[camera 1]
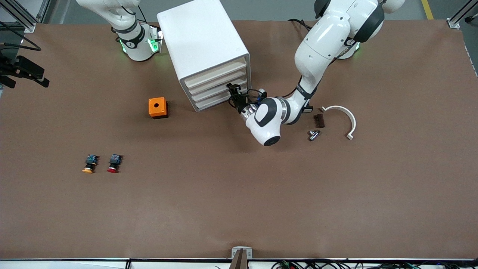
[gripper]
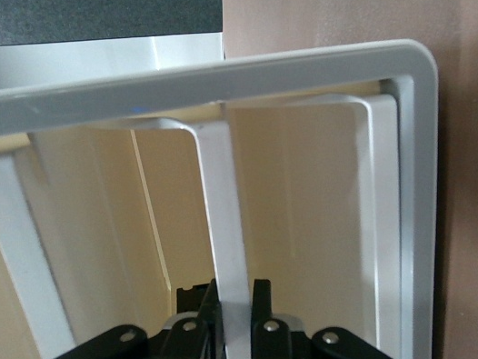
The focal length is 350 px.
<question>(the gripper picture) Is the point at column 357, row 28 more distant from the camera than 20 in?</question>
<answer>No.</answer>
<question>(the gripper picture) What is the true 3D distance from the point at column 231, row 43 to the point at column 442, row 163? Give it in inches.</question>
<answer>16.5 in.</answer>
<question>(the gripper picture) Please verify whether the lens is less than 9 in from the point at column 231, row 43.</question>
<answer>No.</answer>
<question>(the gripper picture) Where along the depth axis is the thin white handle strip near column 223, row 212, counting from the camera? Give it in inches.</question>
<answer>5.0 in.</answer>
